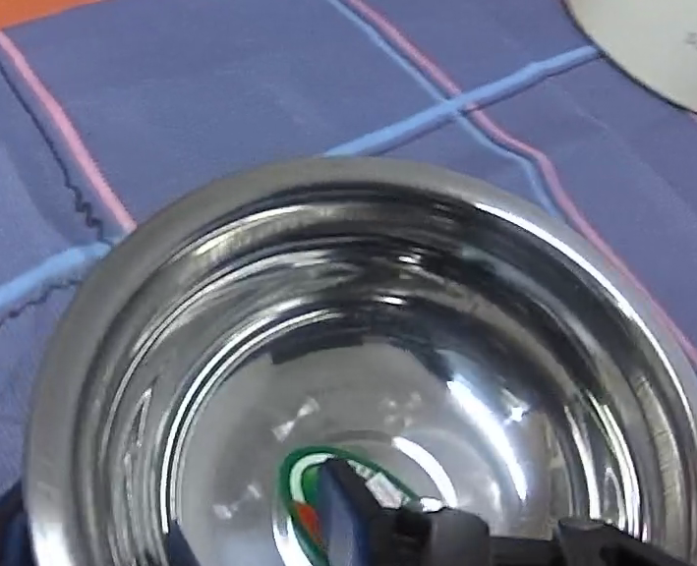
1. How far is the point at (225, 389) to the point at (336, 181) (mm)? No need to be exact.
About 51 millimeters apart.
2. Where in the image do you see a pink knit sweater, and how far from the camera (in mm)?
There isn't a pink knit sweater in this view.
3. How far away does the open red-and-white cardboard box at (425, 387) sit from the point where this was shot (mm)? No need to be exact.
I can't see the open red-and-white cardboard box here.
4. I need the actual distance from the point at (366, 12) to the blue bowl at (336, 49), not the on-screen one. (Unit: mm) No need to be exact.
I can't see the blue bowl here.
